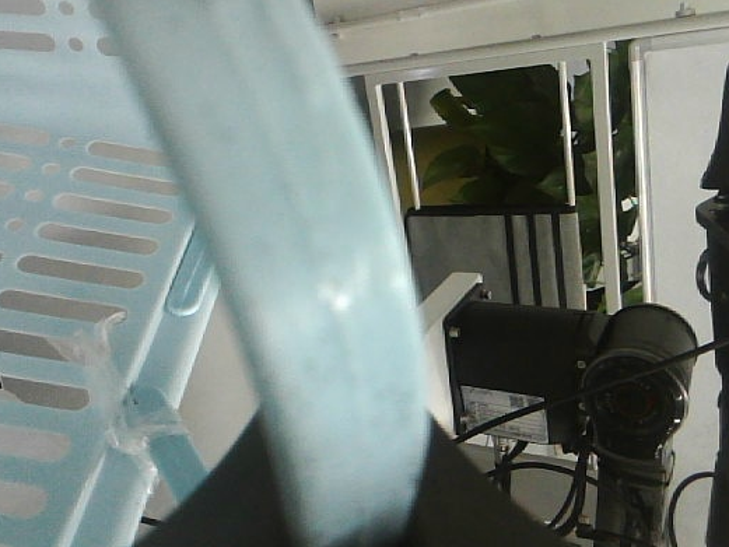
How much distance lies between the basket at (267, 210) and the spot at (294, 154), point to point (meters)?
0.006 m
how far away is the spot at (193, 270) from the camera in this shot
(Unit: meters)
0.283 m
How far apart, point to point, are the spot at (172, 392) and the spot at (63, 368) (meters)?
0.041 m
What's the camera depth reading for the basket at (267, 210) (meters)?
0.064 m
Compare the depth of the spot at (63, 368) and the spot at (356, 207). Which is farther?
the spot at (63, 368)
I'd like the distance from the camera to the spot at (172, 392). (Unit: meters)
0.246 m
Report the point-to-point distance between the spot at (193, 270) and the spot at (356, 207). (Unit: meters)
0.226 m
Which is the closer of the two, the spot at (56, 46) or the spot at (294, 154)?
the spot at (294, 154)
